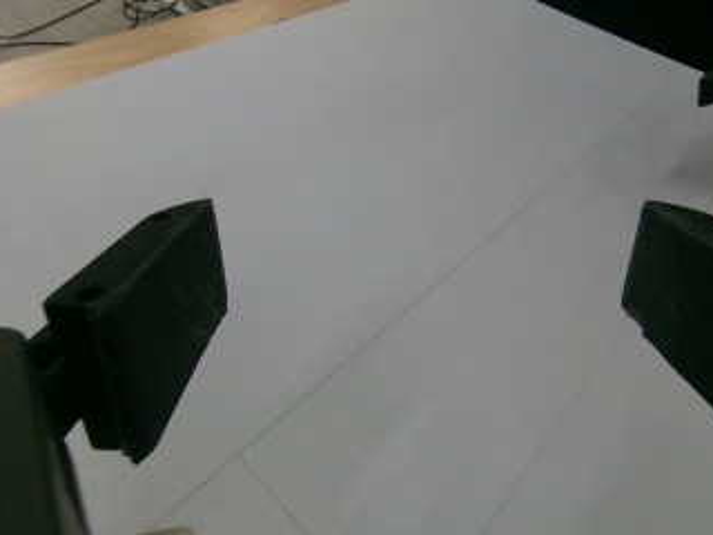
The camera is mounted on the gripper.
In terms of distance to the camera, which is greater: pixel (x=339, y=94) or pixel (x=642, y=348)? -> Pixel (x=339, y=94), it's more distant.
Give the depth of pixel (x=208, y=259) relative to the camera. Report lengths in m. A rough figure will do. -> Looks like 0.09 m.
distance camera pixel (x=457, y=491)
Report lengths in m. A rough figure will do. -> Close to 0.20 m.
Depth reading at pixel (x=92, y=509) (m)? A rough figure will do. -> Around 0.19 m.
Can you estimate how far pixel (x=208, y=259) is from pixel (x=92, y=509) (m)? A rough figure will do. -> Somewhere around 0.15 m.
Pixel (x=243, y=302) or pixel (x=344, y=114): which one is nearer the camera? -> Pixel (x=243, y=302), by the look of it.
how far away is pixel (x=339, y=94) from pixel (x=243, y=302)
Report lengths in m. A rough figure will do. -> Roughly 0.21 m.
